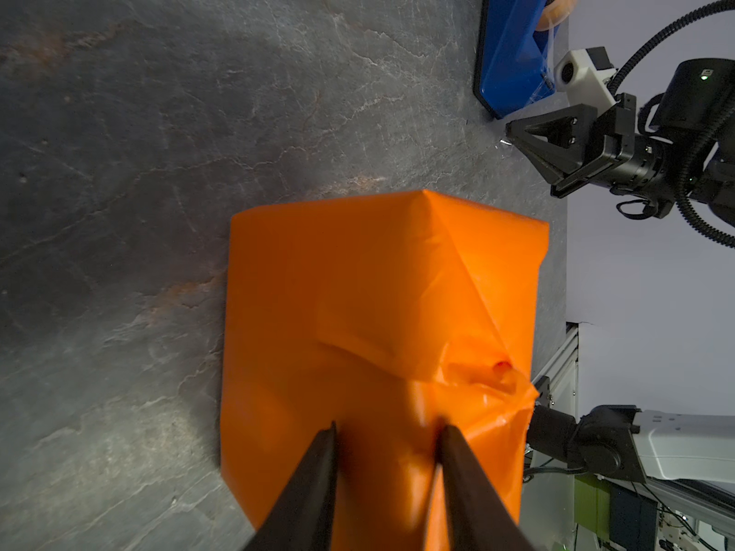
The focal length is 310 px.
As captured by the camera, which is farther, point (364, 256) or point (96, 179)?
point (96, 179)

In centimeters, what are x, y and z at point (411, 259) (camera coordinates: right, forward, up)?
(1.2, 7.9, 0.4)

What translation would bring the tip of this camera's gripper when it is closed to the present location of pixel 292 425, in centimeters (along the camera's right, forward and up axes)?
(-3.1, 2.1, -0.2)

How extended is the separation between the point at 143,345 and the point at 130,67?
0.383 feet

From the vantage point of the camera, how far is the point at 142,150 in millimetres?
145

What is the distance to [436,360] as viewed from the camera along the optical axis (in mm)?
77

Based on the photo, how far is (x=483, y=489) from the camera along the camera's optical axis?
5.9cm

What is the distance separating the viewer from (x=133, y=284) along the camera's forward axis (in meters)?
0.146

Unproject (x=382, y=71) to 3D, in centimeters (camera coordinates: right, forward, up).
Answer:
(1.3, 23.9, 14.8)

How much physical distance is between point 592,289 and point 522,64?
0.498 meters

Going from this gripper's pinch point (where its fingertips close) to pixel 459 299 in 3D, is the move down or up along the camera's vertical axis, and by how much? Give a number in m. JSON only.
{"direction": "up", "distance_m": 0.044}

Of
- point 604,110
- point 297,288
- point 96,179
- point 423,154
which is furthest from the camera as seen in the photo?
point 604,110

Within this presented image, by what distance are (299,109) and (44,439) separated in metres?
0.192

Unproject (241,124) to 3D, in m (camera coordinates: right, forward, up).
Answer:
(-0.069, 0.173, 0.078)

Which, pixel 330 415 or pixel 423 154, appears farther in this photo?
pixel 423 154

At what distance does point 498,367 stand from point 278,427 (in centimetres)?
8.6

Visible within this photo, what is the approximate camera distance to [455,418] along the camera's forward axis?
8.3cm

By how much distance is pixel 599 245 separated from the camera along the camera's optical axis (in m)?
0.587

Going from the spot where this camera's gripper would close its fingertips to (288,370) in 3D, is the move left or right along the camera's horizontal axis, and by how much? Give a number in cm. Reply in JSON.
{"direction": "left", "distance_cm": 3.3}

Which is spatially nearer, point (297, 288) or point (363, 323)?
point (363, 323)

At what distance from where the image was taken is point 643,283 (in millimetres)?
563

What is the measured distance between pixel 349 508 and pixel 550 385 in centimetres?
58.1

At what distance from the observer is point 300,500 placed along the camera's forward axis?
0.223 ft

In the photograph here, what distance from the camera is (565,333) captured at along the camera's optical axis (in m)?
0.610

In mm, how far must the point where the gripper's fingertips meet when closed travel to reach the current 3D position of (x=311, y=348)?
37

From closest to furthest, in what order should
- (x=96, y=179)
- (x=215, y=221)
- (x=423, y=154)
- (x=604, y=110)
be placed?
(x=96, y=179), (x=215, y=221), (x=423, y=154), (x=604, y=110)

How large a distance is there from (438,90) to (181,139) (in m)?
0.229
